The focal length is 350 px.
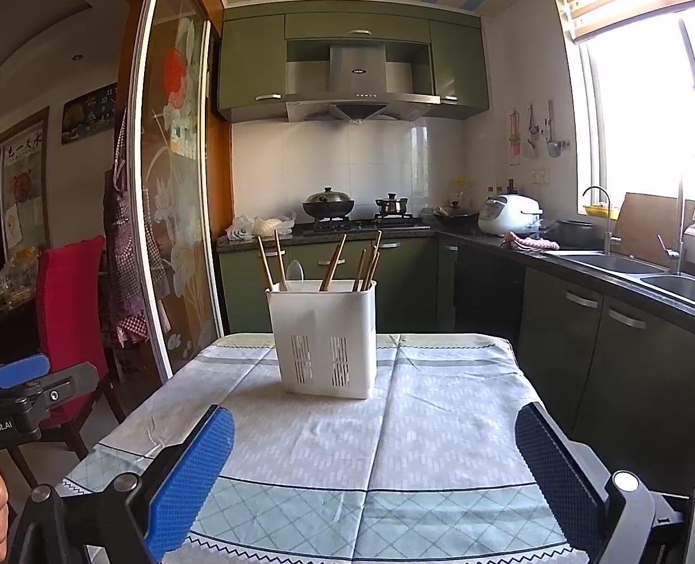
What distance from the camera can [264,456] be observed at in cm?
35.5

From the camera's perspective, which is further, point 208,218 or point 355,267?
point 355,267

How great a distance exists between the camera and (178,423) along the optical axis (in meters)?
0.416

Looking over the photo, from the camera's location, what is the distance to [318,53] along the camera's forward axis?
200.0 cm

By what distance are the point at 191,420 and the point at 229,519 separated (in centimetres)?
19.9

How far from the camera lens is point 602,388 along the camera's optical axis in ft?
2.395

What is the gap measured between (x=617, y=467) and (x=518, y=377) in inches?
24.01

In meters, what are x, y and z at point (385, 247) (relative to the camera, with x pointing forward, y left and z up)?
(1.967, -0.213, 0.197)

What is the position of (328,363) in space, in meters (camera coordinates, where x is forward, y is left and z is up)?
(0.461, 0.027, -0.110)

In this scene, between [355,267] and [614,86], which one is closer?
[614,86]

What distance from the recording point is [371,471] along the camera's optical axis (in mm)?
323

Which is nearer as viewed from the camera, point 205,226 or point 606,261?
point 606,261

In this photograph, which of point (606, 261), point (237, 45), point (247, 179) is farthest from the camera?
point (247, 179)

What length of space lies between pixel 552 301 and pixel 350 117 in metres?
1.727

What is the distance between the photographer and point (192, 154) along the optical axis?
1515mm

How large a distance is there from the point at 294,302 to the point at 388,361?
0.714 feet

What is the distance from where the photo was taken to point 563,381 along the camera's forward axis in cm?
91.9

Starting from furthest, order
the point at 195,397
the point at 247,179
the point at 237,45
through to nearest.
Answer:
the point at 247,179 > the point at 237,45 > the point at 195,397

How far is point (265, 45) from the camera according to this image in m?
1.751

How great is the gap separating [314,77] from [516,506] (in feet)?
8.467

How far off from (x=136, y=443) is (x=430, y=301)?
6.204ft

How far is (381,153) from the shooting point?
237.1 cm

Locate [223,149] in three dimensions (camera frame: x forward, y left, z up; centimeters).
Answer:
(214.4, 85.1, 91.1)
